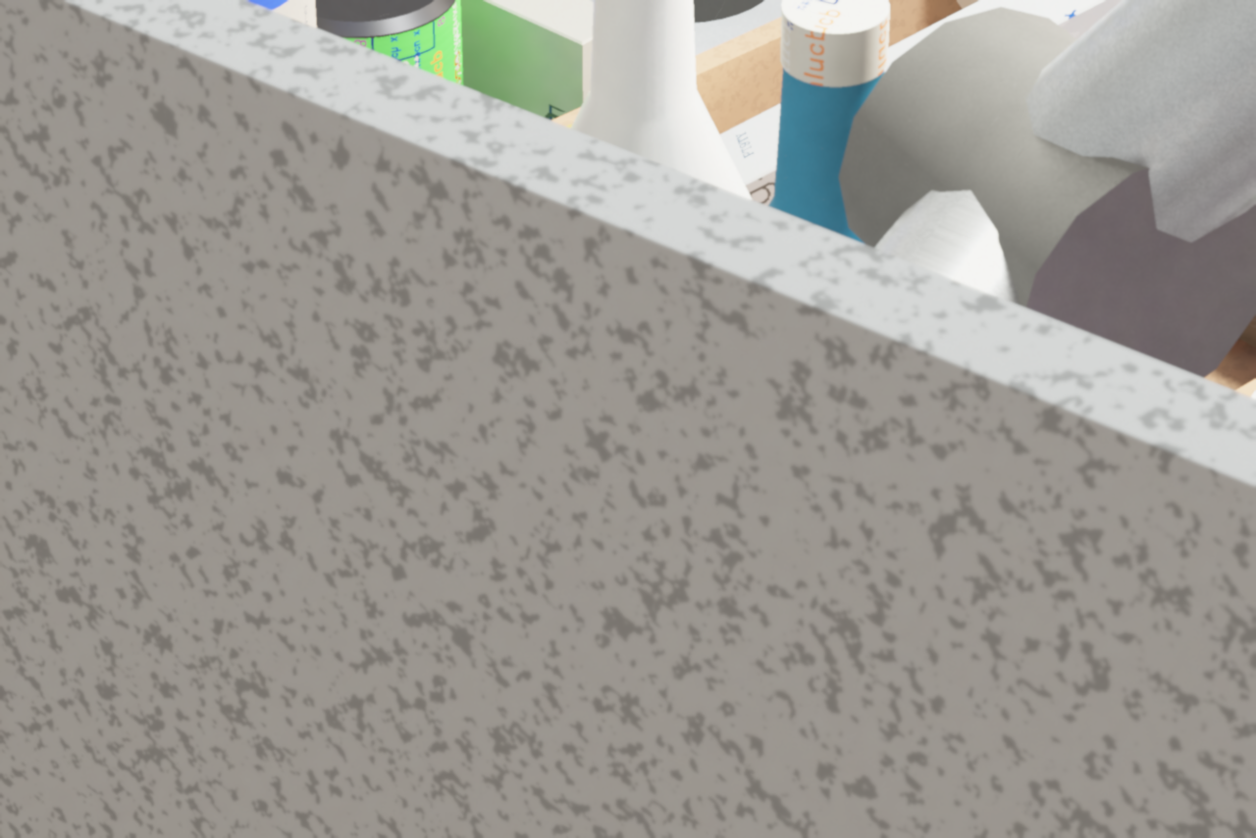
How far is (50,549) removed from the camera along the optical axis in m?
0.791

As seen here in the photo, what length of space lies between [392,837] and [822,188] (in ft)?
1.183

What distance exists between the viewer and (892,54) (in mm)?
1329

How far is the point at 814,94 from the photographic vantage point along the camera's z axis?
3.480 feet

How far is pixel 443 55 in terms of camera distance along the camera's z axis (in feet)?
4.774

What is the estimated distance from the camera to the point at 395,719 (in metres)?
0.744

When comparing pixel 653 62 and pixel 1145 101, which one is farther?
pixel 653 62

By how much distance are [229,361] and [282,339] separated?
1.8 centimetres

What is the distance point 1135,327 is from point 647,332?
1.212 feet

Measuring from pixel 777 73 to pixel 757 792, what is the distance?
0.840 meters

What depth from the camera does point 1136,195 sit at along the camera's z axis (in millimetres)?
967

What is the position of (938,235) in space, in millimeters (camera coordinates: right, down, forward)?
(80, -47, 979)

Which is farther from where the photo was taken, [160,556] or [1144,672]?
[160,556]

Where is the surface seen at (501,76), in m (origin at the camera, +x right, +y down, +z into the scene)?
(-0.050, -0.136, 1.511)

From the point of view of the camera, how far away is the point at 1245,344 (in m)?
1.446

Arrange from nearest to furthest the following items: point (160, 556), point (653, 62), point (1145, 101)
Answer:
1. point (160, 556)
2. point (1145, 101)
3. point (653, 62)

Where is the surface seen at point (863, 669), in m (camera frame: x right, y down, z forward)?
(0.040, 0.043, 0.653)

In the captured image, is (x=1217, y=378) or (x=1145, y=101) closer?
(x=1145, y=101)

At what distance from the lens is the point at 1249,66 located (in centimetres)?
93.8

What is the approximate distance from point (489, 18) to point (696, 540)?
0.857m

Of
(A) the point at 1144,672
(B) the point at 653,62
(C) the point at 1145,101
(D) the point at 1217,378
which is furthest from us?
(D) the point at 1217,378

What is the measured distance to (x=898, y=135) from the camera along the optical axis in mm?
1012

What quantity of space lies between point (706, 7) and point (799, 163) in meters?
0.582
